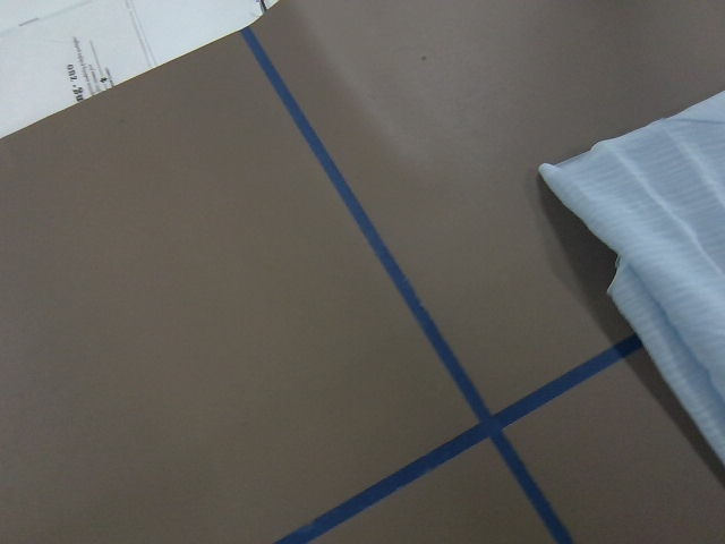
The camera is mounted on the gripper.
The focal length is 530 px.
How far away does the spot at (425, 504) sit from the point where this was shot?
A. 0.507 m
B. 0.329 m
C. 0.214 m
B
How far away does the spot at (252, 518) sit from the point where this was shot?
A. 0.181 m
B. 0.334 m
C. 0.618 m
B
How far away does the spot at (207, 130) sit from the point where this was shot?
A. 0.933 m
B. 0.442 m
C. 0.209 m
B
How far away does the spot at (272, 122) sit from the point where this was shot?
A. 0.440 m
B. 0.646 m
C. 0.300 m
A
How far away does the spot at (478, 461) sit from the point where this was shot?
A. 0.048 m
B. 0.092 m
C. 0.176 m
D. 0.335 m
D
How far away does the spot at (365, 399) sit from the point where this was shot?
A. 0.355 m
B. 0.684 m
A
